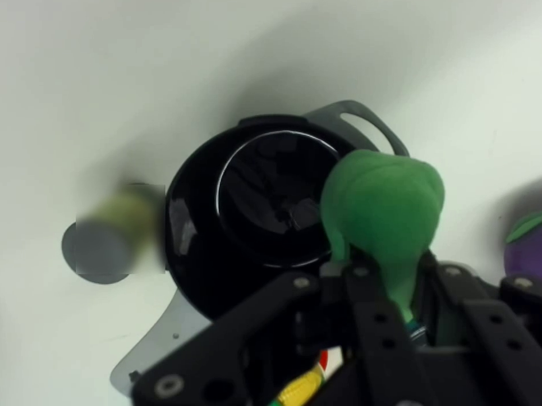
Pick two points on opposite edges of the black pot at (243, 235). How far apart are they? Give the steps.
Real size ≈ 15.7 cm
Opposite edges: (167, 266), (388, 129)
Apparent size = √((388 − 167)² + (266 − 129)²) = 260 px
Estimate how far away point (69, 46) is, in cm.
26.3
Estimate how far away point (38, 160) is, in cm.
29.4
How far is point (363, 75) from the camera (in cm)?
25.6
